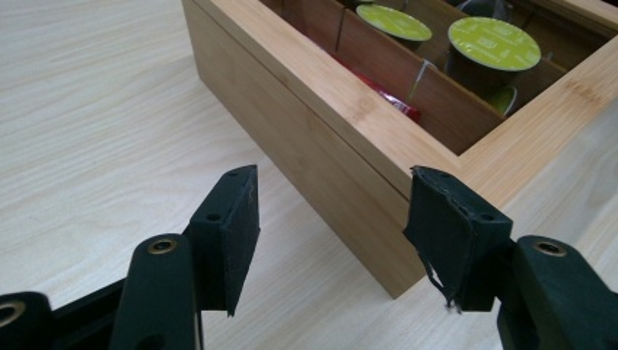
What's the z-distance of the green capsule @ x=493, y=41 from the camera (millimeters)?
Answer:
186 millimeters
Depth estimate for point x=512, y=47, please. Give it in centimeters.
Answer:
18.5 centimeters
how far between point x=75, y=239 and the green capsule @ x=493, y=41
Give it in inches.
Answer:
10.7 inches
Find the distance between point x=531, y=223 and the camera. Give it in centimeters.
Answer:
21.3 centimeters
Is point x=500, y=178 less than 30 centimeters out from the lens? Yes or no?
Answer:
yes
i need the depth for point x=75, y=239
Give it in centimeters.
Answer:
18.2 centimeters
